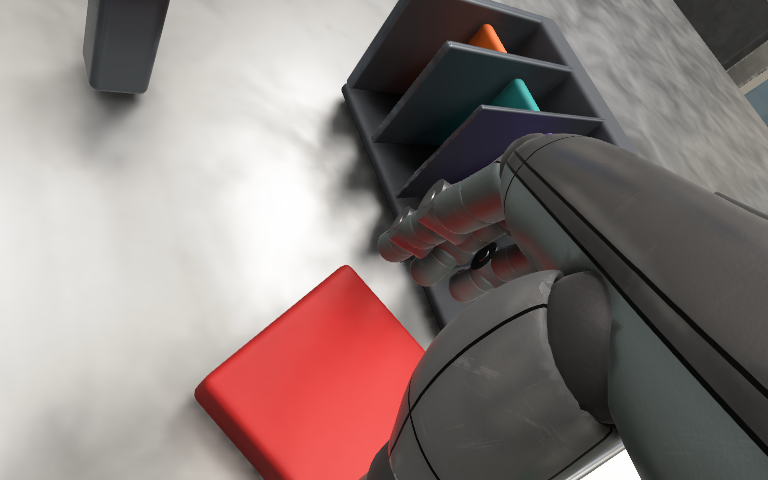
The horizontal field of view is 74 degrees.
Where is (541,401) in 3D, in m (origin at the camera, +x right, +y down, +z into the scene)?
(0.026, 0.026, 0.083)

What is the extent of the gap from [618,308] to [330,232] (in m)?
0.213

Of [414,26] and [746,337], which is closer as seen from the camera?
[746,337]

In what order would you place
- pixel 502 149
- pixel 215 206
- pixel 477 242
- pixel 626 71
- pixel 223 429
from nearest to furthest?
1. pixel 223 429
2. pixel 477 242
3. pixel 215 206
4. pixel 502 149
5. pixel 626 71

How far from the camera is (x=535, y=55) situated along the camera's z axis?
344 mm

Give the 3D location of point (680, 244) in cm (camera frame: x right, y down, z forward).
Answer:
(4.4, 0.1, 7.6)

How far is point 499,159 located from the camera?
153 mm

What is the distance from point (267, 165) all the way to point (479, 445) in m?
0.220

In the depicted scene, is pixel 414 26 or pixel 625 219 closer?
pixel 625 219

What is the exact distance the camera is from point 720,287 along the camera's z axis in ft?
0.220

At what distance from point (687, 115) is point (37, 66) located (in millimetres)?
757

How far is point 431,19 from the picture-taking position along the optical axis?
0.299 metres

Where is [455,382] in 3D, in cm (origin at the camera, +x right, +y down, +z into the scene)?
(1.3, 2.6, 9.2)

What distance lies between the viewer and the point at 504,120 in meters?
0.263

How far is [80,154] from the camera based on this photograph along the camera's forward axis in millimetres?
227

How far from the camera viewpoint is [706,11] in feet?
6.456

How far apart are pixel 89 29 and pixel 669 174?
24.0 centimetres

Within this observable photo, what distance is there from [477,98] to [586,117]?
65 millimetres

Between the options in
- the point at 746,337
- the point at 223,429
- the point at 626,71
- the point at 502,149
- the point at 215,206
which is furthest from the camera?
the point at 626,71

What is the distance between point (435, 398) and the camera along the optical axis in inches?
3.75

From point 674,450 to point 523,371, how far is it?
0.025 m

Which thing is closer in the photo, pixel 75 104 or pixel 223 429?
pixel 223 429

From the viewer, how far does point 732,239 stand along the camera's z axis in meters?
0.073
